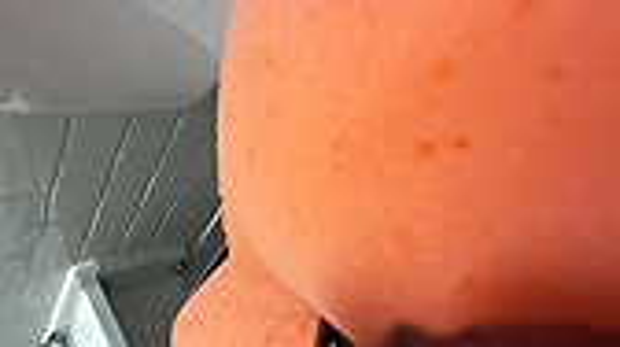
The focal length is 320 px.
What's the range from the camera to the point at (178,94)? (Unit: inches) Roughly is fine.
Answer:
12 in
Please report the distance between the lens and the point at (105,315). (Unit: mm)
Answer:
691 mm
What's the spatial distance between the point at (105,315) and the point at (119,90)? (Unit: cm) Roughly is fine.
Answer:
61 cm
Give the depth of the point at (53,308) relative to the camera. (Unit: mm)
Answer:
758 mm
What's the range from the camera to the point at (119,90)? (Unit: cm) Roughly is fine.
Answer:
29 cm
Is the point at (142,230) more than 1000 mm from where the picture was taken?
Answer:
no
